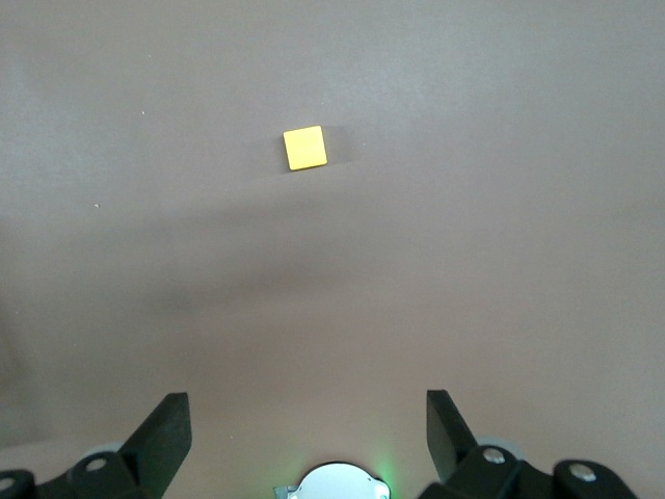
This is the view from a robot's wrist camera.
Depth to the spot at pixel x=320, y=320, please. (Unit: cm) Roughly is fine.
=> 65
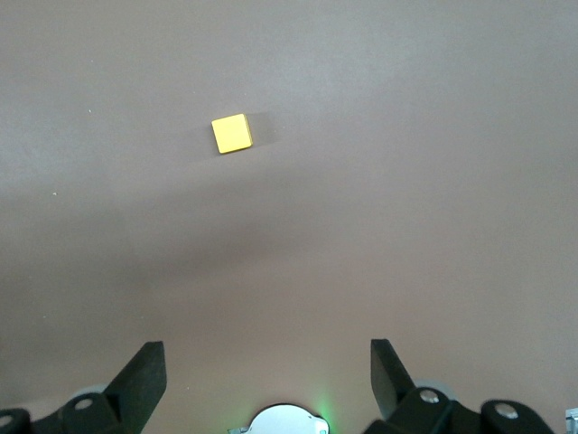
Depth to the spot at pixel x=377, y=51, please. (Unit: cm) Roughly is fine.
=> 55
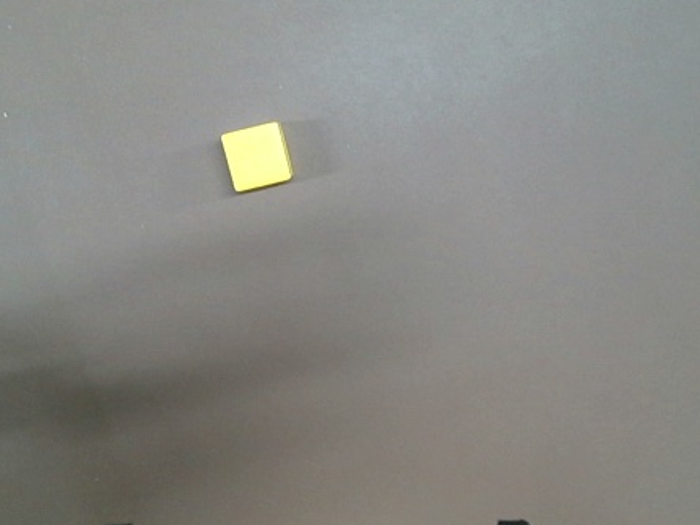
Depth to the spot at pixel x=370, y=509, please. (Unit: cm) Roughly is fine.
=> 66
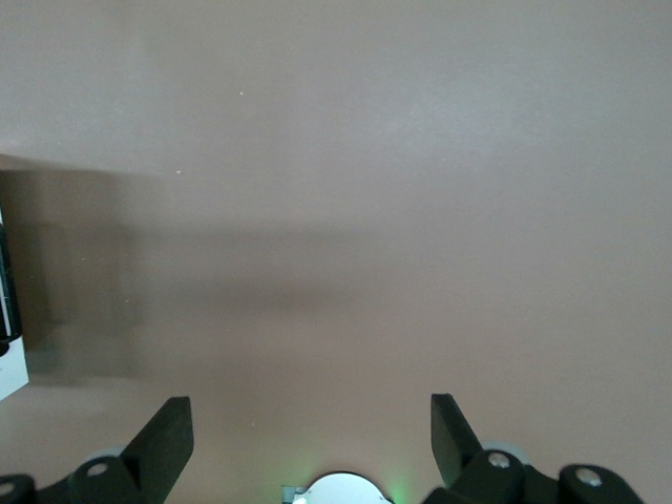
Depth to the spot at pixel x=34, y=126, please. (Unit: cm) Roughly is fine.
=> 63
